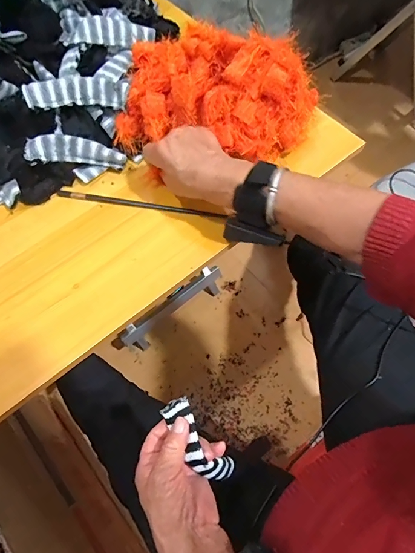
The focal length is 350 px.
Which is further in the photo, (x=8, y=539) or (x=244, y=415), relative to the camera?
(x=244, y=415)

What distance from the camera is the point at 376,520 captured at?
0.881ft

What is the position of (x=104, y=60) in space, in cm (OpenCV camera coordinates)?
(-14.1, -29.8, 48.4)

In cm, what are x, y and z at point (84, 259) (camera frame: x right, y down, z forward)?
(-14.8, -2.1, 42.5)

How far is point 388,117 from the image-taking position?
44.81 inches

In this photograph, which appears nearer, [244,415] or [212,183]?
[212,183]

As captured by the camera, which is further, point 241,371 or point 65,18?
point 241,371

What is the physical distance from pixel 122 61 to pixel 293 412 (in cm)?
74.4

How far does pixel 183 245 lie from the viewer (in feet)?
1.419

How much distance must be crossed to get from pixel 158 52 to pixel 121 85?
6.3cm

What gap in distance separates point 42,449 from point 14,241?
0.393 metres

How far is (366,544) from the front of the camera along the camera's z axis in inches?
10.20

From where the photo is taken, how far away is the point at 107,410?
546 mm

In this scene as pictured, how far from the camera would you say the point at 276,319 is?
0.886m

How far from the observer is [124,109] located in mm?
450

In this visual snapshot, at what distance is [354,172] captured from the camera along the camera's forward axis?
1.035 meters

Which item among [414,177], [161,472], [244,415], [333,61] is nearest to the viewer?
[161,472]

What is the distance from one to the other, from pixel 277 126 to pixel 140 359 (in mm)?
615

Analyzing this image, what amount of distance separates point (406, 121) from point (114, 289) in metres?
1.082

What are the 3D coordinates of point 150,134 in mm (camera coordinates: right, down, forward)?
(-72, -179, 444)

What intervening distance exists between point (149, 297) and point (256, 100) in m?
0.266

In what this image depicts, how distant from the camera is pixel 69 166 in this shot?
45.9 cm

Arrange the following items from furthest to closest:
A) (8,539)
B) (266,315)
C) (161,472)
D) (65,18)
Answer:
1. (266,315)
2. (65,18)
3. (8,539)
4. (161,472)
